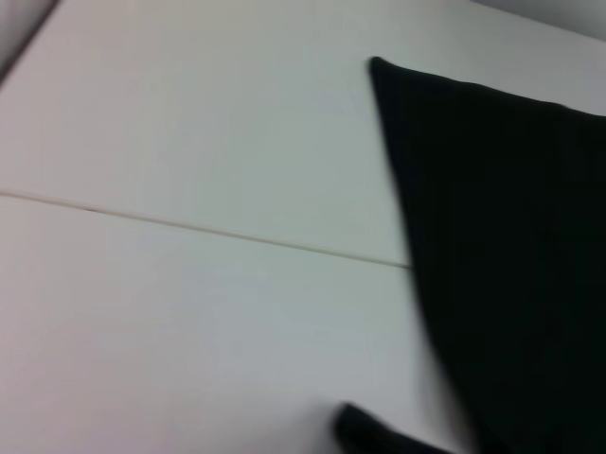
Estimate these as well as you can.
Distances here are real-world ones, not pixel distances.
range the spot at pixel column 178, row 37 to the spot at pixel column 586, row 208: 0.36 m
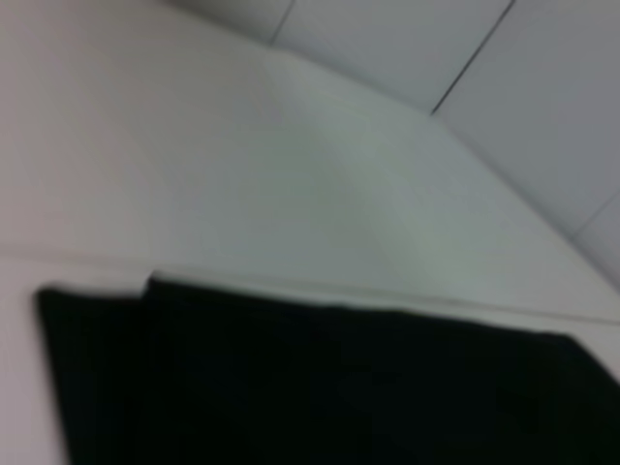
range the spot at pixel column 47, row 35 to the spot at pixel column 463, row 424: 0.46 m
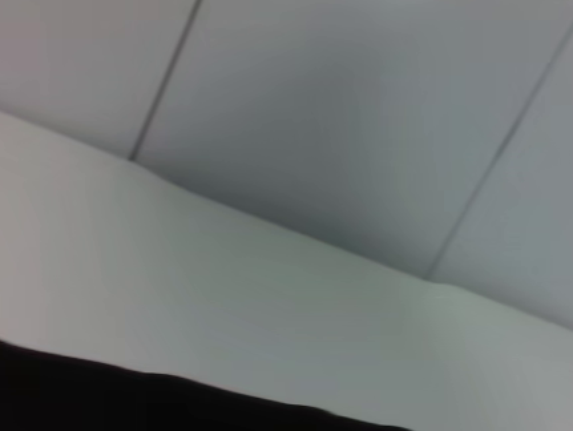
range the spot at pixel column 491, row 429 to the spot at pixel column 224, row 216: 0.31 m
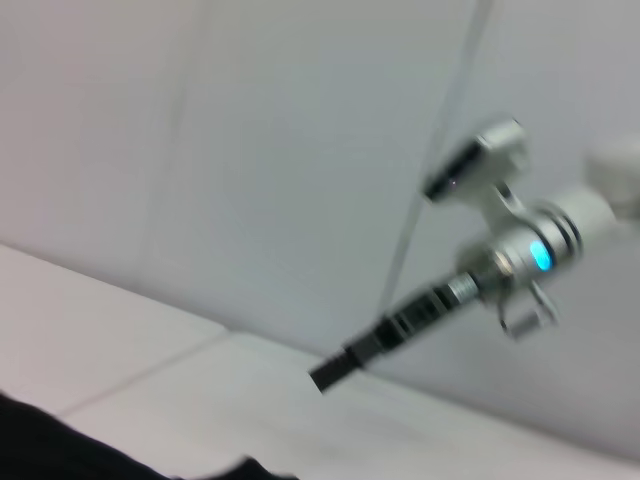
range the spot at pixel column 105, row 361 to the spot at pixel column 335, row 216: 0.35 m
